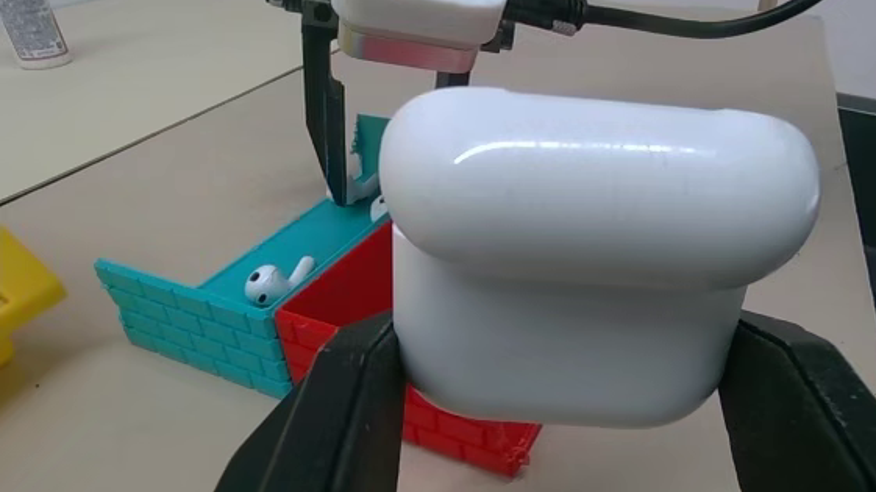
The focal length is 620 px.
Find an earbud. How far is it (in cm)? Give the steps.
Position in the image: (269, 286)
Opposite edges: (245, 295), (312, 261)
Span in pixels = sqrt((312 - 245)**2 + (295 - 261)**2) = 75 px
Real span ~ 2.7 cm
Distance from the camera = focal length * real span / span in pixels = 620 * 2.7 / 75 = 22.3 cm
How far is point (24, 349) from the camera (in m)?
0.204
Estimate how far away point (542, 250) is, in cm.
6.9
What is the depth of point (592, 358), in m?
0.085
